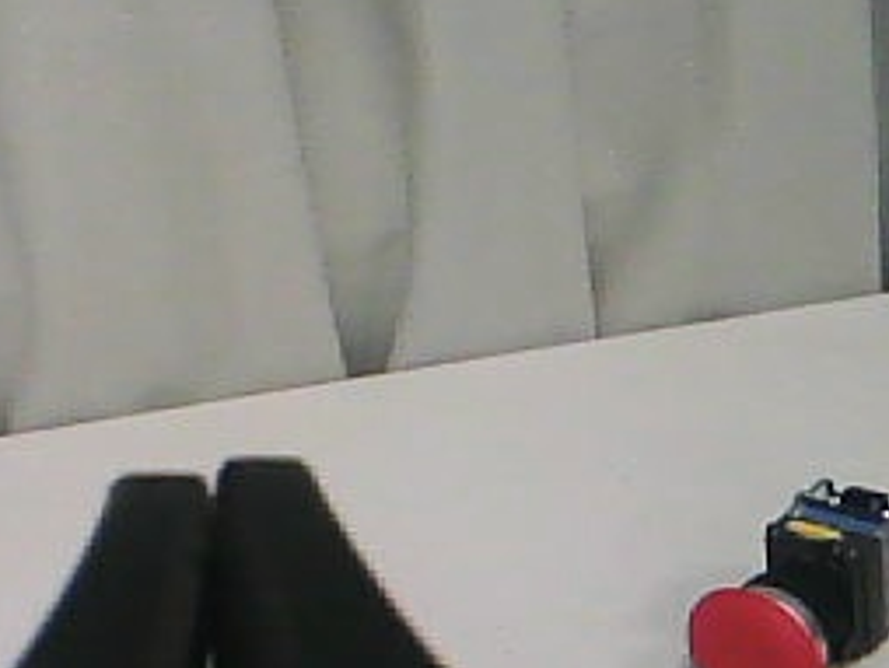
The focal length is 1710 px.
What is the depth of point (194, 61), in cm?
64.0
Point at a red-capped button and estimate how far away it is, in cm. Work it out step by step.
Location: (754, 645)
Endpoints: (691, 655), (827, 655)
Apparent span = 827 - 691 = 136 px
Actual span ≈ 3.6 cm
Depth = focal length · actual span / apparent span = 1710 · 3.6 / 136 = 45.3 cm
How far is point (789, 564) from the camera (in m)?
0.482
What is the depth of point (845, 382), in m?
0.651
